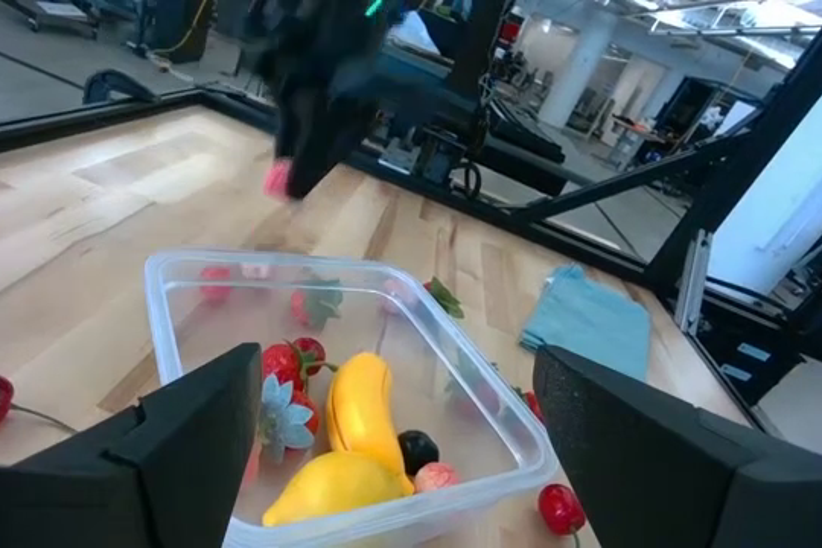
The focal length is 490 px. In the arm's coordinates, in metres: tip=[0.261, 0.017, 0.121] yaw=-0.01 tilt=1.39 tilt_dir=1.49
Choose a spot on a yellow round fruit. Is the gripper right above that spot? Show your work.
Yellow round fruit: pixel (318, 490)
Spot straight below the gripper: below the picture
Error right in the picture ≈ 0.011 m
Error up in the picture ≈ 0.046 m
Picture right, in the arm's axes = (cos(yaw), sin(yaw)) = (cos(-0.01), sin(-0.01)) = (1.000, -0.010)
Picture up, in the arm's axes = (-sin(yaw), cos(yaw)) = (0.010, 1.000)
Move = error right · picture right + error up · picture up = 0.011 · (1.000, -0.010) + 0.046 · (0.010, 1.000) = (0.011, 0.046) m
Target = tip + move = (0.261, 0.017) + (0.011, 0.046) = (0.272, 0.063) m
Length of the move = √(0.011² + 0.046²) = 0.047 m
Lined up (within 0.02 m)? 0.047 ≥ 0.02, so no
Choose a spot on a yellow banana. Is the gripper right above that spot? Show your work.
Yellow banana: pixel (364, 408)
Spot straight below the gripper: below the picture
Error right in the picture ≈ 0.032 m
Error up in the picture ≈ 0.099 m
Picture right, in the arm's axes = (cos(yaw), sin(yaw)) = (cos(-0.01), sin(-0.01)) = (1.000, -0.010)
Picture up, in the arm's axes = (-sin(yaw), cos(yaw)) = (0.010, 1.000)
Move = error right · picture right + error up · picture up = 0.032 · (1.000, -0.010) + 0.099 · (0.010, 1.000) = (0.033, 0.099) m
Target = tip + move = (0.261, 0.017) + (0.033, 0.099) = (0.294, 0.116) m
Length of the move = √(0.033² + 0.099²) = 0.104 m
Lined up (within 0.02 m)? 0.104 ≥ 0.02, so no
